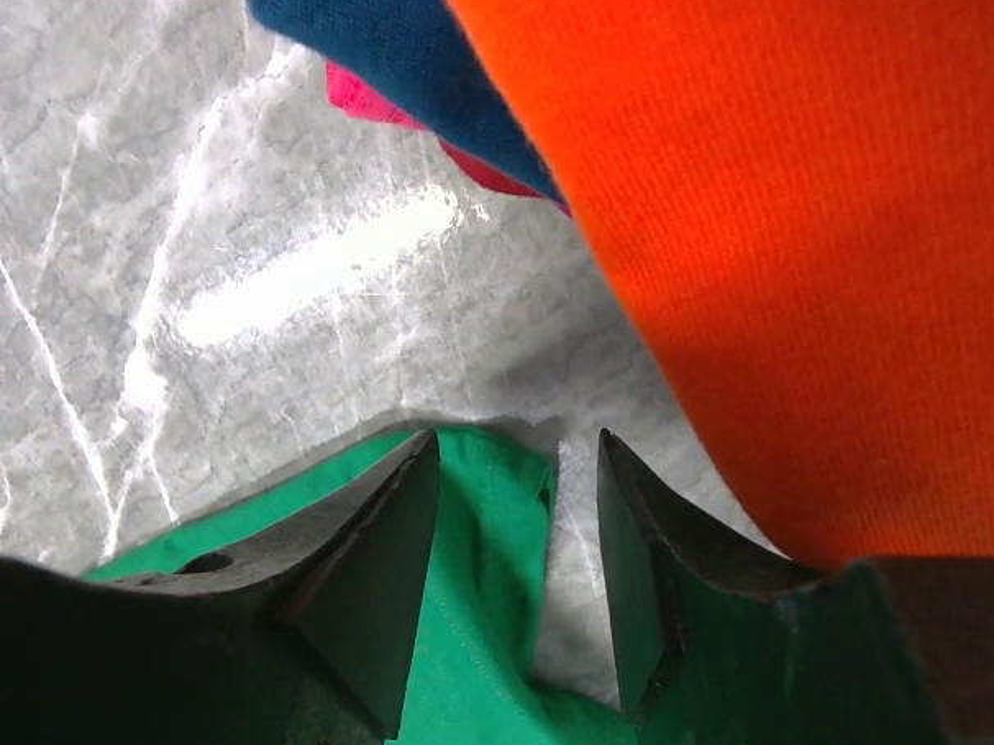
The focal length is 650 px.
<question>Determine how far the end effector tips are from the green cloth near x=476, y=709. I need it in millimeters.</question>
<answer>102 mm</answer>
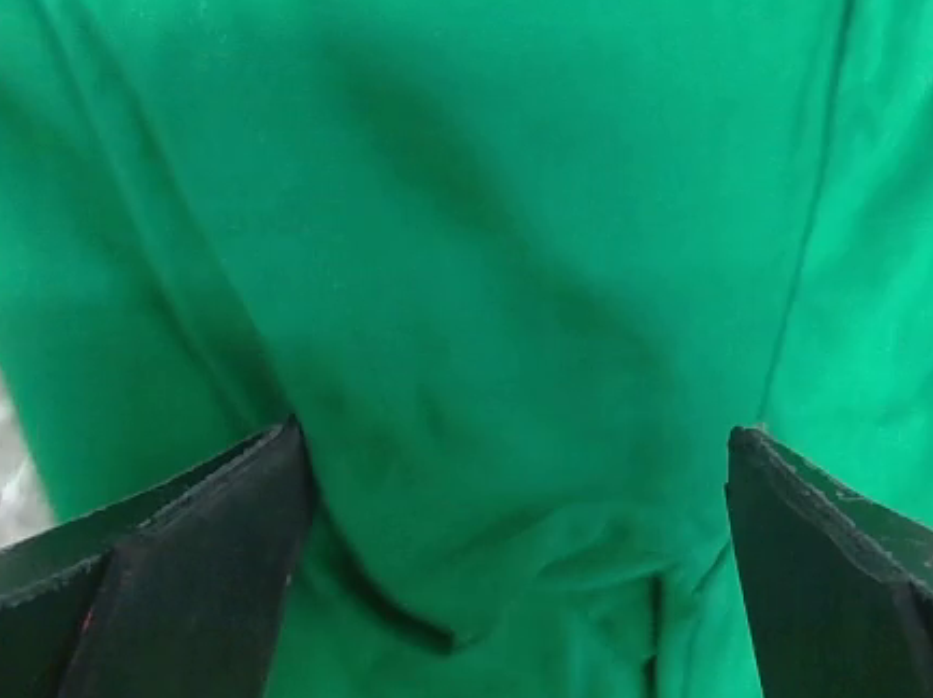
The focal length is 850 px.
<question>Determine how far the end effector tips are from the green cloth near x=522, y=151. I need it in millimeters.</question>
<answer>56 mm</answer>
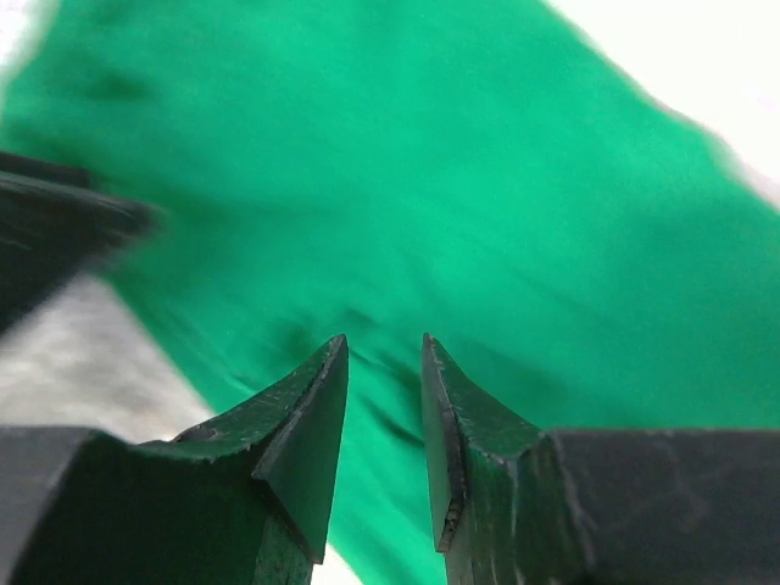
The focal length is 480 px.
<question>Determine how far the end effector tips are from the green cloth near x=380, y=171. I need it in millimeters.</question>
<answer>70 mm</answer>
